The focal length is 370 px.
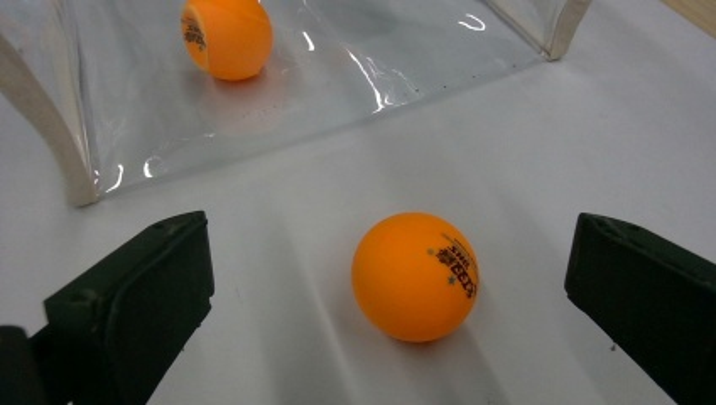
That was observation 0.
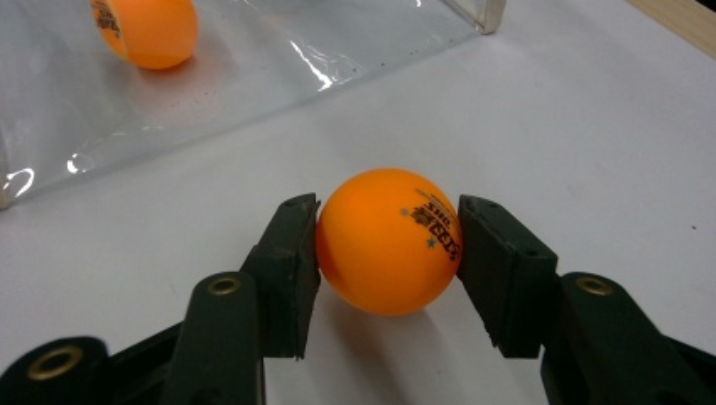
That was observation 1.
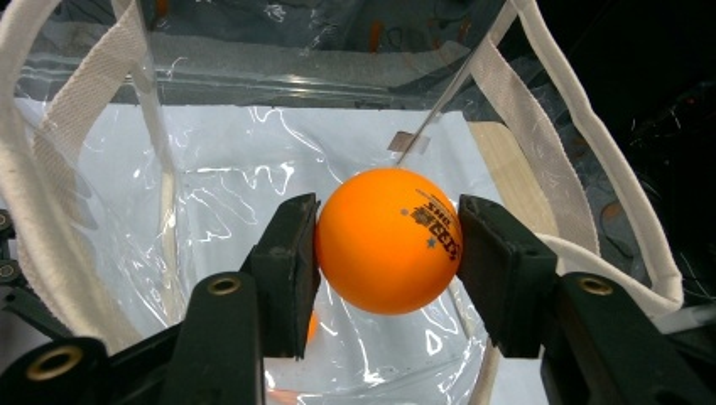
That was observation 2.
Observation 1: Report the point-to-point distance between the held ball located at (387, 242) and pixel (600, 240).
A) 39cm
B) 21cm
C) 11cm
C)
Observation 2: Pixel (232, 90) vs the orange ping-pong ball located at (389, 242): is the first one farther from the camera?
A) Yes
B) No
A)
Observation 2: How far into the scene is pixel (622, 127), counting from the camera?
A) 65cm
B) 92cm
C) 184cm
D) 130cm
D)
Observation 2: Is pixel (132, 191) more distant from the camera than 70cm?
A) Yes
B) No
B)
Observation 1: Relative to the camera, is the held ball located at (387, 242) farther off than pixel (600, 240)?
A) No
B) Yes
A)
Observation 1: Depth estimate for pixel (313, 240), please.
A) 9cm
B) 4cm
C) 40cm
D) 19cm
A)
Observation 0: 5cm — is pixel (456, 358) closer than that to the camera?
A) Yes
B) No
B)
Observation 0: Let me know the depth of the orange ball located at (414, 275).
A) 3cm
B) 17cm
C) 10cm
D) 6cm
C)
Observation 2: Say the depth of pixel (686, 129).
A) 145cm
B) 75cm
A)
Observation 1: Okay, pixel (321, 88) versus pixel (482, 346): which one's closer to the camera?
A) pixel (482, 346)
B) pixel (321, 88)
A)
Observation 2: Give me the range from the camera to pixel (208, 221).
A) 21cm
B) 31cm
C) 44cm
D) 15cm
B)
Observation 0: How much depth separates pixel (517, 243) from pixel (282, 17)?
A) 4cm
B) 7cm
B)
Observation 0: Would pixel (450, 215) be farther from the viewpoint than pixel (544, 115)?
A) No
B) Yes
A)
